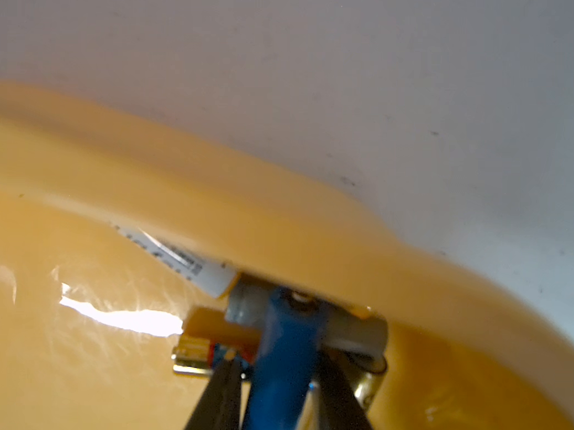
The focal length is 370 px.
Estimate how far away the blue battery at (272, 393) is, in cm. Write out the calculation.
Physical size ≈ 1.3 cm
Edge pixels: (250, 388), (304, 402)
Size in the image = sqrt((304 - 250)^2 + (402 - 388)^2) = 56 px
Distance from the camera = focal length * physical size / size in the image = 370 * 1.3 / 56 = 8.6 cm
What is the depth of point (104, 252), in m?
0.100
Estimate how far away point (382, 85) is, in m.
0.090
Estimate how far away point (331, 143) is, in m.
0.094
